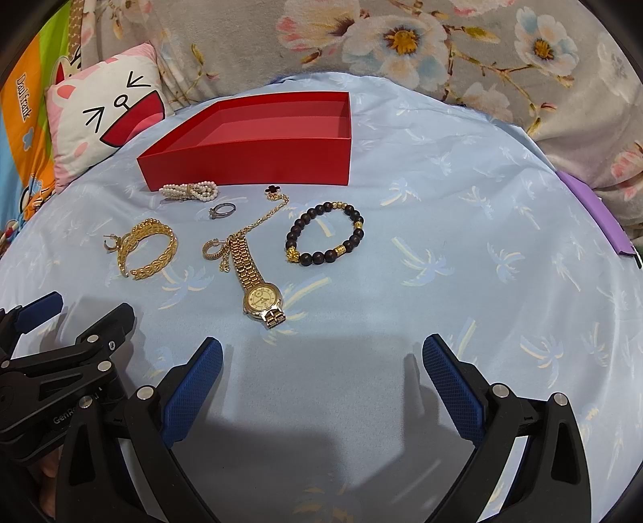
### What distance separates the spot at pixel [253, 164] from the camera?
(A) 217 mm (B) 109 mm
A

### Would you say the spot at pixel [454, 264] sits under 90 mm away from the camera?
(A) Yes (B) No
B

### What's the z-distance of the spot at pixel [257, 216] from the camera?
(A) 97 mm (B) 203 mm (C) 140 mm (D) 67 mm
B

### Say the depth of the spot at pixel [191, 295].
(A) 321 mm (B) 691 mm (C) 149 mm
C

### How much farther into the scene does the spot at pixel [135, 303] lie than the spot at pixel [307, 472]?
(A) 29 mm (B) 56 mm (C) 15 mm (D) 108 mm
B

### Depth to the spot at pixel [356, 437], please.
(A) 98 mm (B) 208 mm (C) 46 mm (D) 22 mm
A

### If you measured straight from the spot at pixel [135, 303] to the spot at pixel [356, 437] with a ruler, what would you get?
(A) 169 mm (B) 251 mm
A

